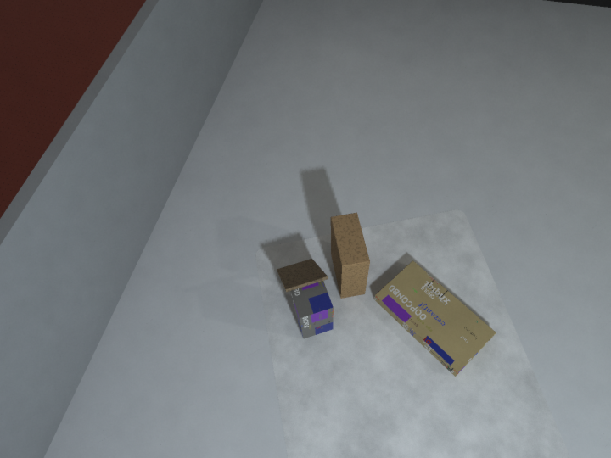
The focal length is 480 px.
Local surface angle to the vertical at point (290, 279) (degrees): 39 deg
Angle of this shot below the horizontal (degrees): 60 deg
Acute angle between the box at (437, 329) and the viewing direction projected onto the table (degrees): 37 deg
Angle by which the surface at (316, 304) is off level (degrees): 0 deg
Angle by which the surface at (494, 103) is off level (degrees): 0 deg
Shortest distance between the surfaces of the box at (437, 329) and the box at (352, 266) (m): 0.02 m
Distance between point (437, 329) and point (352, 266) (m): 0.17 m
